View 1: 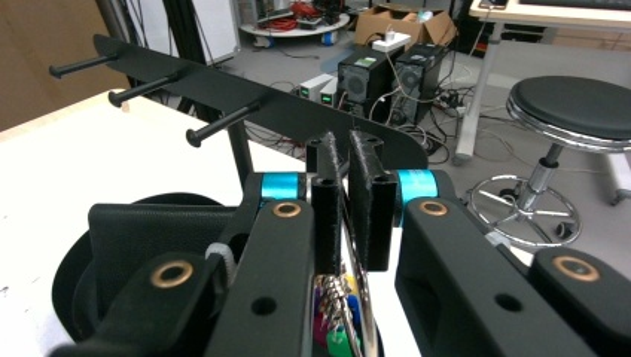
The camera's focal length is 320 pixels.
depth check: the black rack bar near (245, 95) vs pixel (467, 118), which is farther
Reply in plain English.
Between the black rack bar near (245, 95) and pixel (467, 118), the greater distance from the camera belongs to pixel (467, 118).
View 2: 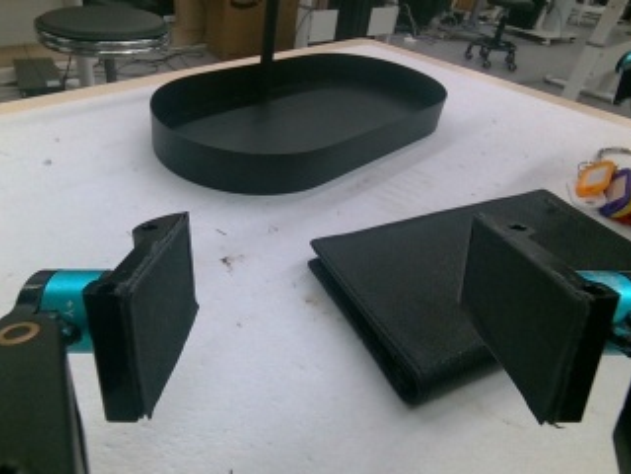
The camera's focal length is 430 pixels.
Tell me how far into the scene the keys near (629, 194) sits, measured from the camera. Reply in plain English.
The keys near (629, 194) sit 32 cm from the camera.
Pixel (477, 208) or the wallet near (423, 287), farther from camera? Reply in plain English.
From the camera's viewpoint, the farther of pixel (477, 208) and the wallet near (423, 287) is pixel (477, 208).
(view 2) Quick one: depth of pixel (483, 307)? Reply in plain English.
Pixel (483, 307) has a depth from the camera of 10 cm.
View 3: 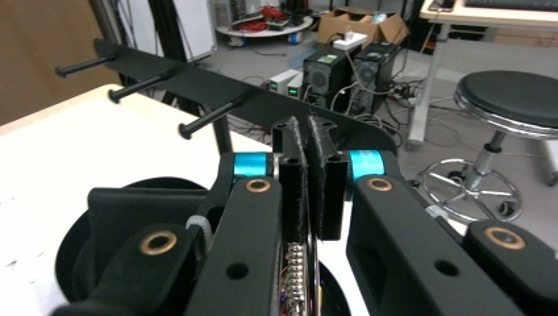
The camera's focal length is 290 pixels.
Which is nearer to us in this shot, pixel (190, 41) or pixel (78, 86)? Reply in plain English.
When pixel (190, 41) and pixel (78, 86) are compared by distance to the camera, the closer is pixel (78, 86).
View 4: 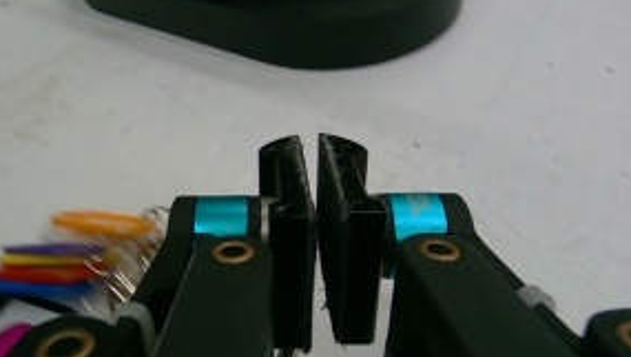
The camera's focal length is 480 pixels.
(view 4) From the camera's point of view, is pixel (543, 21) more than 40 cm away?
No
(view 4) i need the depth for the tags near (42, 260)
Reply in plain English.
The distance between the lens and the tags near (42, 260) is 16 cm.
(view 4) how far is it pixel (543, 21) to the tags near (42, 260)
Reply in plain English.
Straight-line distance, pixel (543, 21) to the tags near (42, 260): 28 cm.
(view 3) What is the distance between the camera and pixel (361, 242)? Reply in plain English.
Along the camera's viewing axis, pixel (361, 242) is 7 cm out.
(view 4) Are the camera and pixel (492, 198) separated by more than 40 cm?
No
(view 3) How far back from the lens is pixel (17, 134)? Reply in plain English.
From where the picture was taken, pixel (17, 134) is about 49 cm away.
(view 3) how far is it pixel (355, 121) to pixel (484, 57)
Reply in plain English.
The segment joining pixel (355, 121) and pixel (484, 57) has a length of 166 cm.
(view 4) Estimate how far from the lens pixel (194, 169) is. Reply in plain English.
Pixel (194, 169) sits 22 cm from the camera.
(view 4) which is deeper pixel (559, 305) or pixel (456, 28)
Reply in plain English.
Comparing how far pixel (559, 305) and pixel (456, 28) are from the camera, the farther is pixel (456, 28).
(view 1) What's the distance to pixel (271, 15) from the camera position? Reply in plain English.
The range from the camera to pixel (271, 15) is 269 cm.
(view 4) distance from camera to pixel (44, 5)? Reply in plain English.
The camera's distance to pixel (44, 5) comes out to 35 cm.
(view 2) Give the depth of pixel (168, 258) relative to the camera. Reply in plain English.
Pixel (168, 258) is at a depth of 9 cm.
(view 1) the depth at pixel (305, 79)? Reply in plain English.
The estimated depth of pixel (305, 79) from the camera is 219 cm.
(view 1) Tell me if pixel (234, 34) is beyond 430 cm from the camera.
No
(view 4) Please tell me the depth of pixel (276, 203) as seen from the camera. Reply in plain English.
Pixel (276, 203) lies at roughly 9 cm from the camera.
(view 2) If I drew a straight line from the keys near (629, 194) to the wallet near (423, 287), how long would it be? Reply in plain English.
The distance from the keys near (629, 194) to the wallet near (423, 287) is 22 cm.
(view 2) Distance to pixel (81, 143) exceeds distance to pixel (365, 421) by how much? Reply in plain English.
The depth of pixel (81, 143) minus the depth of pixel (365, 421) comes out to 14 cm.
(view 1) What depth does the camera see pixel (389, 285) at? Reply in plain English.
The camera's distance to pixel (389, 285) comes out to 29 cm.
